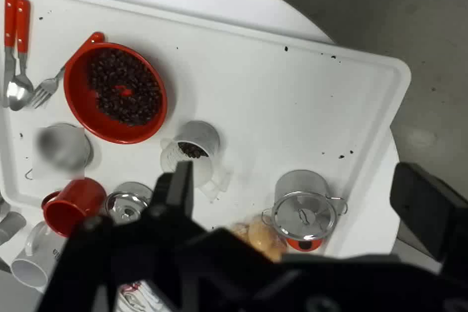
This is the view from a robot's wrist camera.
Question: i need the depth for the tray
Use a full sentence.
Answer: The tray has a depth from the camera of 560 millimeters.

Question: Width of the bowl please. Use a full sentence.
Answer: From the image, the width of the bowl is estimated at 167 millimeters.

Question: What's the camera's distance to the bowl? Use a full sentence.
Answer: The bowl appears at a camera distance of 604 millimeters.

